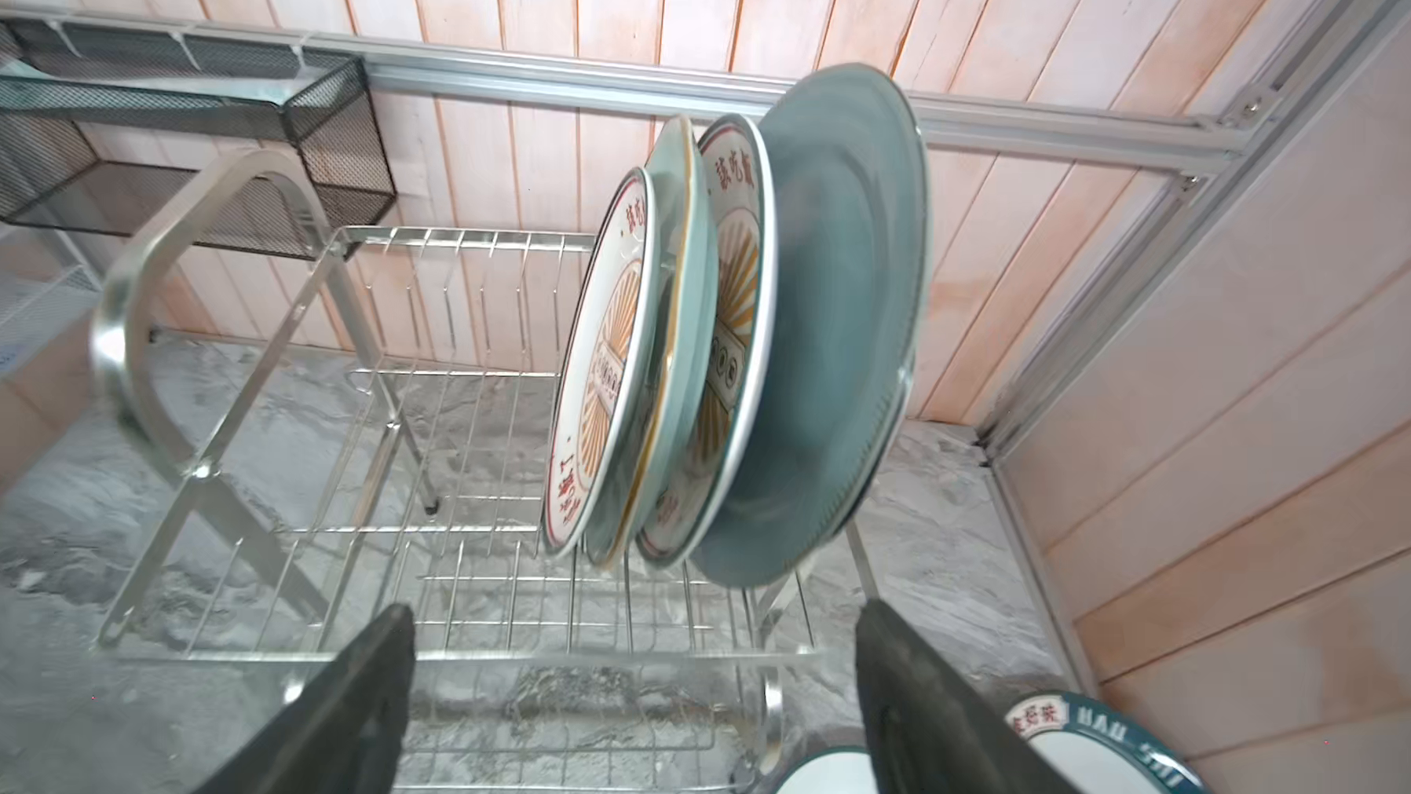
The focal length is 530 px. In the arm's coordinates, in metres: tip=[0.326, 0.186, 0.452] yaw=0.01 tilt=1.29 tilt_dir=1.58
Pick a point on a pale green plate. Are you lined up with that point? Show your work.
Pale green plate: pixel (692, 277)
Spot straight below the gripper: below the picture
Error right in the picture ≈ 0.021 m
Error up in the picture ≈ 0.102 m
Picture right, in the arm's axes = (cos(yaw), sin(yaw)) = (cos(0.01), sin(0.01)) = (1.000, 0.010)
Picture up, in the arm's axes = (-sin(yaw), cos(yaw)) = (-0.010, 1.000)
Move = error right × picture right + error up × picture up = 0.021 × (1.000, 0.010) + 0.102 × (-0.010, 1.000) = (0.020, 0.102) m
Goal = tip + move = (0.326, 0.186) + (0.020, 0.102) = (0.346, 0.288) m
Distance to move = √(0.020² + 0.102²) = 0.104 m
Lined up (within 0.02 m)? 0.104 ≥ 0.02, so no
